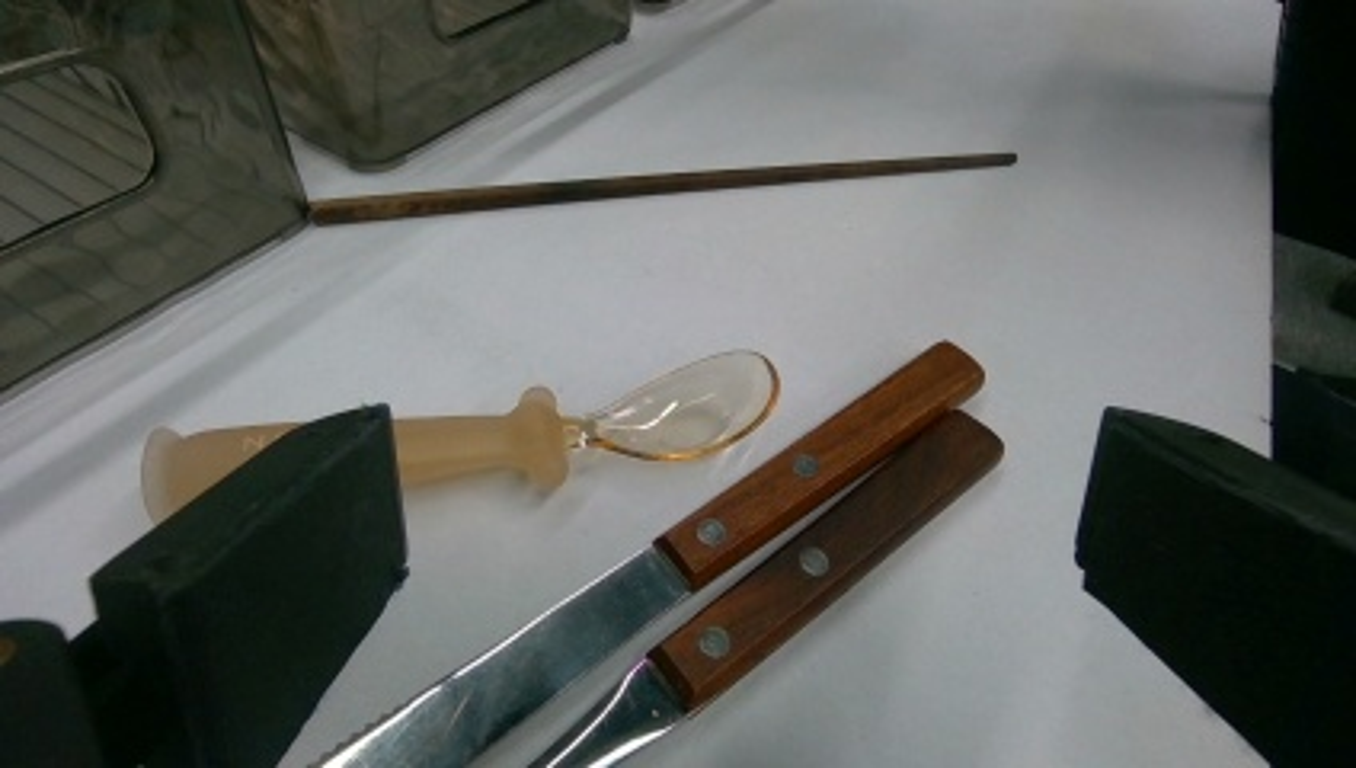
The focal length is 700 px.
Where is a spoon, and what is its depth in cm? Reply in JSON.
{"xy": [708, 401], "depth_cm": 17.8}
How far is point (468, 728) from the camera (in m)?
0.119
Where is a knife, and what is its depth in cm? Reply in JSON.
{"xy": [481, 699], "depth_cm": 12.2}
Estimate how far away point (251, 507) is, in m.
0.060
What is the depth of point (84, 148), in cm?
15.8
